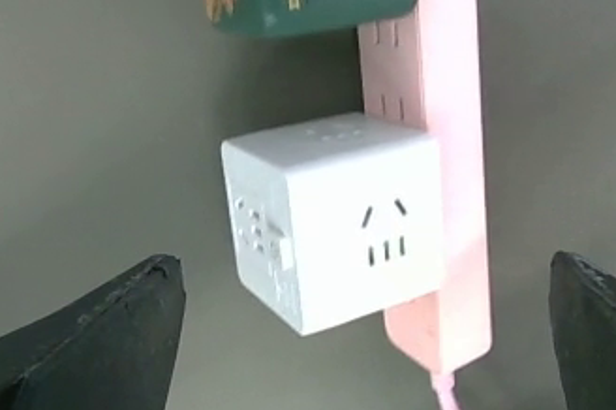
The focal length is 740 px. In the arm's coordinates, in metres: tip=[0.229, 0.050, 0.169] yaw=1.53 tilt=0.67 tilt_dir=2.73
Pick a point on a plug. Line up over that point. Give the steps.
Plug: pixel (335, 196)
Spot straight below the gripper: (285, 164)
Gap right in the image ≈ 0.015 m
Gap up in the image ≈ -0.010 m
Image right, in the arm's axes = (cos(yaw), sin(yaw)) = (cos(1.53), sin(1.53)) = (0.041, 0.999)
Image up, in the arm's axes = (-sin(yaw), cos(yaw)) = (-0.999, 0.041)
Move = gap right × image right + gap up × image up = 0.015 × (0.041, 0.999) + (-0.010) × (-0.999, 0.041) = (0.011, 0.015) m
Target = tip + move = (0.229, 0.050) + (0.011, 0.015) = (0.240, 0.065) m
Distance to move = √(0.011² + 0.015²) = 0.019 m
Lined up already (within 0.02 m)? 0.019 < 0.02, so yes
